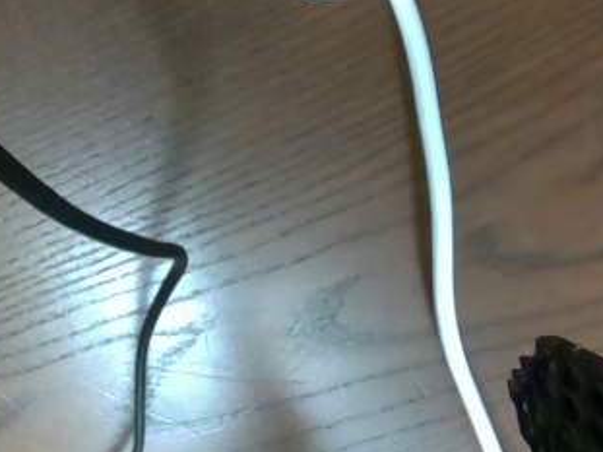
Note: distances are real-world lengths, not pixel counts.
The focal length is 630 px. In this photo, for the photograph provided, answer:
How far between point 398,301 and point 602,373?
0.663ft

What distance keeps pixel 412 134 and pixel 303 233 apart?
2.29 inches

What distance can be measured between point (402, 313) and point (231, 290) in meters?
0.076

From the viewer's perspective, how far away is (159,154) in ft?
0.782

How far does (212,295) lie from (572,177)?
0.156m

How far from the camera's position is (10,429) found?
275 millimetres

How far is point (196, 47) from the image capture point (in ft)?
0.738

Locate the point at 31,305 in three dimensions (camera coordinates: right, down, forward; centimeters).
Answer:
(-11.3, 3.4, 25.2)

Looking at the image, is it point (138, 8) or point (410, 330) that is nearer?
point (138, 8)

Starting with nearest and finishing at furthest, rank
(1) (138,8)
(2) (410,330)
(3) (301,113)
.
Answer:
(1) (138,8), (3) (301,113), (2) (410,330)

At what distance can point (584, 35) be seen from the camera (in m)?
0.255

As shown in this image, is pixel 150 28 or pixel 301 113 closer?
pixel 150 28

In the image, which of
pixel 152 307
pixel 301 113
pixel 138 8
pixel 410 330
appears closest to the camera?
pixel 138 8

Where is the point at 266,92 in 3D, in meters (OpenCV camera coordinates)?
(-0.014, -0.051, 0.237)

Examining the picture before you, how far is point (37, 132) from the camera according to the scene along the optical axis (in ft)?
0.736

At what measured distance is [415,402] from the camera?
311 millimetres

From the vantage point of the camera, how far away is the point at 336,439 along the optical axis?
312 millimetres

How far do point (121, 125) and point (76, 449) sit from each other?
157 millimetres

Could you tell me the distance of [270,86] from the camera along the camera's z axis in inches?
9.34

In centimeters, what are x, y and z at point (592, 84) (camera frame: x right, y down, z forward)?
(11.1, -5.6, 26.4)

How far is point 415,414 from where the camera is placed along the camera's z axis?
0.314 meters

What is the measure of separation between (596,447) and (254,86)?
0.590 feet
